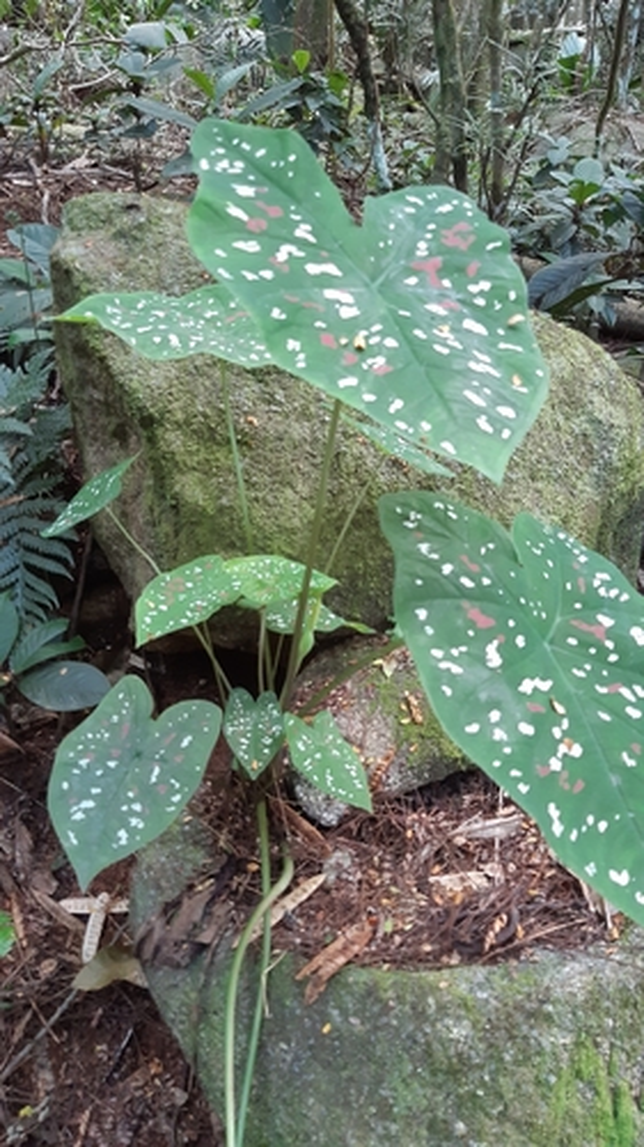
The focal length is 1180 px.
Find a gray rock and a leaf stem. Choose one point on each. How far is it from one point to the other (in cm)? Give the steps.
Gray rock: at (377, 721), depth ~ 112.4 cm
Leaf stem: at (310, 560), depth ~ 89.2 cm
Difference across the image ~ 16.3 cm
Depth difference = 112.4 - 89.2 = 23.2 cm
Distance = sqrt(difference across the image**2 + depth difference**2) = sqrt(16.3**2 + 23.2**2) = 28.4 cm
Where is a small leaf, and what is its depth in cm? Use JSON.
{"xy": [127, 774], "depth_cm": 84.4}
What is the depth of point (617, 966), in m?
0.949
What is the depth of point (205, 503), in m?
1.167
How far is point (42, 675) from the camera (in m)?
1.230
